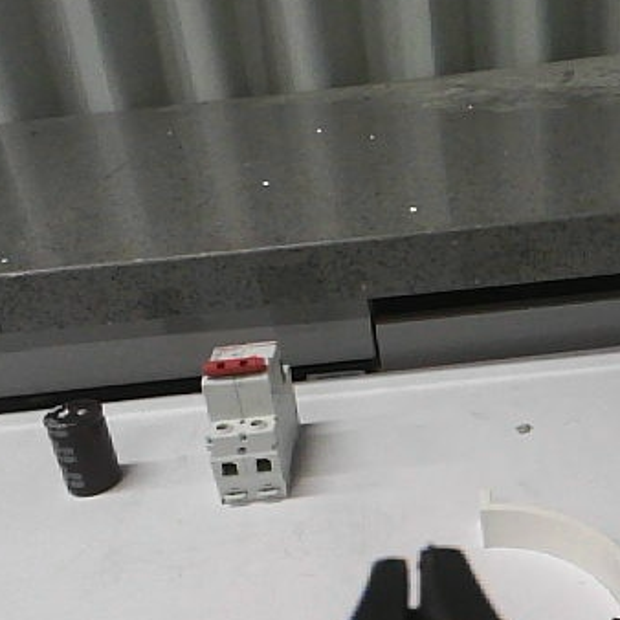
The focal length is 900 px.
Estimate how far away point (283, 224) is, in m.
0.593
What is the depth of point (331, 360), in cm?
60.0
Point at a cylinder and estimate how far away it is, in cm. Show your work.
Pixel: (76, 426)
Edge pixels: (68, 402), (98, 492)
Span in pixels = sqrt((98 - 68)**2 + (492 - 402)**2) = 95 px
True span ~ 5.2 cm
Depth = focal length * true span / span in pixels = 900 * 5.2 / 95 = 49.3 cm
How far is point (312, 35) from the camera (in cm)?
102.8
